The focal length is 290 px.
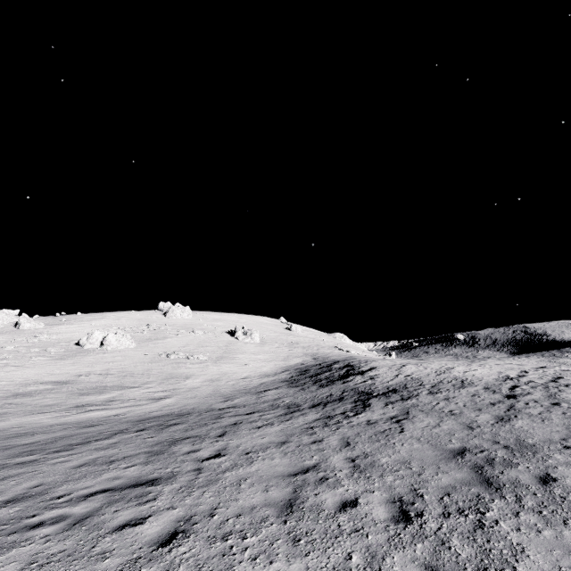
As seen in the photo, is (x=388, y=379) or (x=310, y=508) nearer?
(x=310, y=508)

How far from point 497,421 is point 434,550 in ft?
24.6

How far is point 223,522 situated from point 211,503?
2.71ft

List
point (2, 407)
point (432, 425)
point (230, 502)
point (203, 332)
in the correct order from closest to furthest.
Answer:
point (230, 502), point (432, 425), point (2, 407), point (203, 332)

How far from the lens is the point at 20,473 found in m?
8.38

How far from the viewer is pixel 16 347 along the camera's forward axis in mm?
39125

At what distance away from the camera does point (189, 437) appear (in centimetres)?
1112

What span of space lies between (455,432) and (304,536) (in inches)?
267

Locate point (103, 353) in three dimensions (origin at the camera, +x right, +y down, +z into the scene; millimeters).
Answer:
(-24883, 9308, 38938)

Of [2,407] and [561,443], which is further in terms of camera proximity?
[2,407]

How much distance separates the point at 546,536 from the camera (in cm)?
427

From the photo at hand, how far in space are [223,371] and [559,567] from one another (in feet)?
114

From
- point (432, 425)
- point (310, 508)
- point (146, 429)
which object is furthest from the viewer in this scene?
point (146, 429)

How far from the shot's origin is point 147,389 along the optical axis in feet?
86.1

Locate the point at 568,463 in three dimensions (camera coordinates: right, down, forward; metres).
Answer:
(6.36, 3.99, 6.41)

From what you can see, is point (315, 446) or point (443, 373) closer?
point (315, 446)

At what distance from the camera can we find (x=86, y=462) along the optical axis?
352 inches

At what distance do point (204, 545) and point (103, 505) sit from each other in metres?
3.03

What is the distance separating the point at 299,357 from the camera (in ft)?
156

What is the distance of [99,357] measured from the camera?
37.1 metres

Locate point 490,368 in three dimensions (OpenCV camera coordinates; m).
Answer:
(15.45, 6.23, 21.55)

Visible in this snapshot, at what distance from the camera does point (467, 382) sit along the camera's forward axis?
16594 mm

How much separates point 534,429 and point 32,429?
69.9 ft
